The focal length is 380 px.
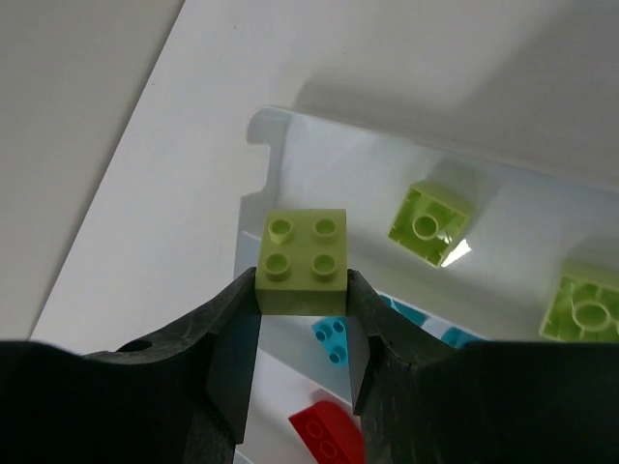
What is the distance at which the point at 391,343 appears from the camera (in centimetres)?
7.7

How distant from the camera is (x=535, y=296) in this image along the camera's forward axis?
0.19 m

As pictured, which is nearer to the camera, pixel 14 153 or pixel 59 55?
pixel 59 55

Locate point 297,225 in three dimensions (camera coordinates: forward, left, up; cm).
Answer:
(14.4, 0.8, 0.1)

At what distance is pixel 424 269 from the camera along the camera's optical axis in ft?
0.71

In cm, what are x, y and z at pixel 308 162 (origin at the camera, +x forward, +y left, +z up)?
(24.0, 0.6, 4.2)

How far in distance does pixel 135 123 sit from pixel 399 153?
239 mm

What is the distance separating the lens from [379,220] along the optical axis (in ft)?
0.73

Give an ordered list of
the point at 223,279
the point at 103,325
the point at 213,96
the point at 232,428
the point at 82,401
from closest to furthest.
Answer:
the point at 82,401
the point at 232,428
the point at 213,96
the point at 223,279
the point at 103,325

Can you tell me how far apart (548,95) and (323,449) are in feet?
0.82

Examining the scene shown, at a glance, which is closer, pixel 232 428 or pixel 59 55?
pixel 232 428

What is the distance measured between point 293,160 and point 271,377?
0.18 m

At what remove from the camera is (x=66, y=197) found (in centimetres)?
36.5

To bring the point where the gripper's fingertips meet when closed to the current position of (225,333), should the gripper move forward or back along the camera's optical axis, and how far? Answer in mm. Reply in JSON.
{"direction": "back", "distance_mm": 59}

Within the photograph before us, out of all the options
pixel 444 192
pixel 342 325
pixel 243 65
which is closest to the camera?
pixel 444 192

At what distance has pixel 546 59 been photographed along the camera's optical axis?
0.536 ft

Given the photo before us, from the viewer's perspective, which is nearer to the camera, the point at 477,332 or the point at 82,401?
the point at 82,401

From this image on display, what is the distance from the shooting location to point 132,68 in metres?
0.28

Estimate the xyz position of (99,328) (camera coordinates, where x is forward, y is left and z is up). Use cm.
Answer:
(46.0, 26.8, -12.1)

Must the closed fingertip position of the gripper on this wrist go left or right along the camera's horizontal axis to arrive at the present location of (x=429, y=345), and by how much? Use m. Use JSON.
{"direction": "right", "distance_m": 0.028}

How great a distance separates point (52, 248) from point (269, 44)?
0.36 m

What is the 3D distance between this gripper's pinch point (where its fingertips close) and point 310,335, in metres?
0.13

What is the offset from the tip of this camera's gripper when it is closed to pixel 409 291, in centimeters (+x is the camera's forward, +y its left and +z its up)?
(6.2, -5.7, -1.5)

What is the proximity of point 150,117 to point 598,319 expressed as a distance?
328 millimetres

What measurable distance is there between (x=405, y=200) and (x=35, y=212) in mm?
349

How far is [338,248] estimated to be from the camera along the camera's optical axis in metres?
0.14

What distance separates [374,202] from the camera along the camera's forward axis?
0.22 m
